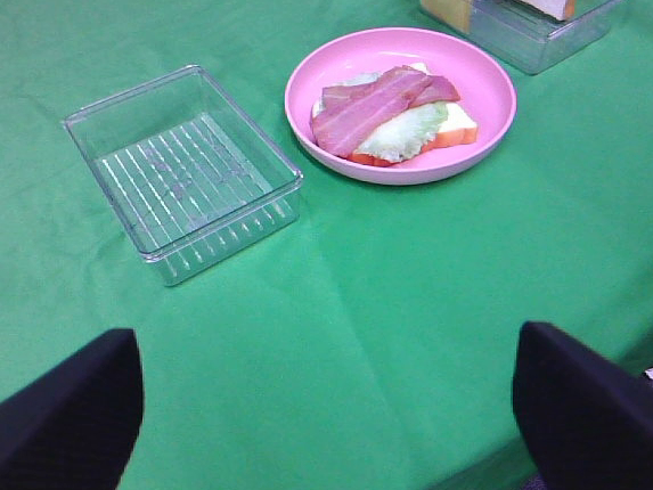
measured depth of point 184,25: 658 mm
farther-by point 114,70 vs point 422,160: 116 mm
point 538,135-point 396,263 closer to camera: point 396,263
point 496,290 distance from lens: 417 mm
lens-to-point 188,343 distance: 401 mm
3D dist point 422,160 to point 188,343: 249 mm
